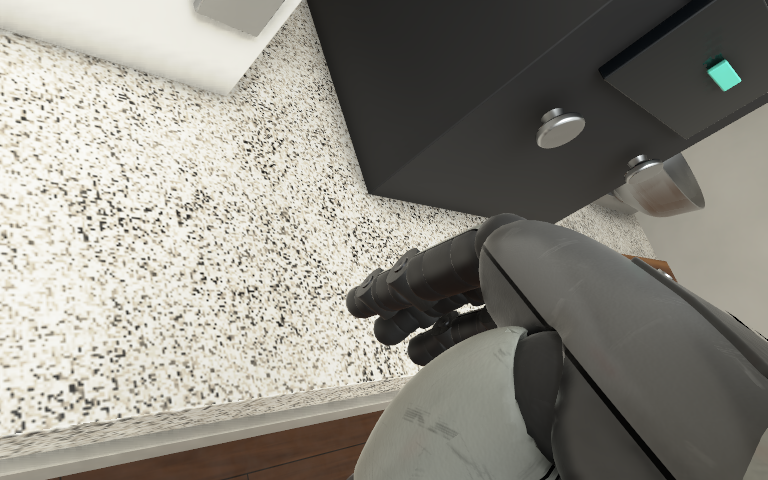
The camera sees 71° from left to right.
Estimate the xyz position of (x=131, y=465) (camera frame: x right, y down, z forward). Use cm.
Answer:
(-54.8, 48.9, 116.8)

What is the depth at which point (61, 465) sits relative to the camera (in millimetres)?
375

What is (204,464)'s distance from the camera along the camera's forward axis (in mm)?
1273

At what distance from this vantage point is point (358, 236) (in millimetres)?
595

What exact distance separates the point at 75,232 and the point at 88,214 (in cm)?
1.9

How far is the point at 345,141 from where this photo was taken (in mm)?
666

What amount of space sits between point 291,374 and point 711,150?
1.516m

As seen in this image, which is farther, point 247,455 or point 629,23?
point 247,455

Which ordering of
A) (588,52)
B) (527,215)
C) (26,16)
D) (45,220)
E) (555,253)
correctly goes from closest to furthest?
(555,253)
(45,220)
(26,16)
(588,52)
(527,215)

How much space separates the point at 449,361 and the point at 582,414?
0.072 feet

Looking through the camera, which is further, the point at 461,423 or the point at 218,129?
the point at 218,129

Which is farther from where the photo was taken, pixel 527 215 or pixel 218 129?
pixel 527 215

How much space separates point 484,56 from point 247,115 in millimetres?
252

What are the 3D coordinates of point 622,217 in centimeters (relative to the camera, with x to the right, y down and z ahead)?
(58.7, -5.5, 132.4)

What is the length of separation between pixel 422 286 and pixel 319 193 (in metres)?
0.455

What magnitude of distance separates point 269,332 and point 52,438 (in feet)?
0.551

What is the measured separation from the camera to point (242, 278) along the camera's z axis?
0.462 meters

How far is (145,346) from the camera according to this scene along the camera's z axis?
378 millimetres

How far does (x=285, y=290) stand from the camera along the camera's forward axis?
0.488 metres

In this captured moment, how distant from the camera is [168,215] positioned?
442mm

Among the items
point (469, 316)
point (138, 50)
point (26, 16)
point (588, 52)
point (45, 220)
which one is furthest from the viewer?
point (588, 52)

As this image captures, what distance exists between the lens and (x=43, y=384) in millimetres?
325

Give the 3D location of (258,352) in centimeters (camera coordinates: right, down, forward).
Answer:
(-10.2, 9.2, 43.8)
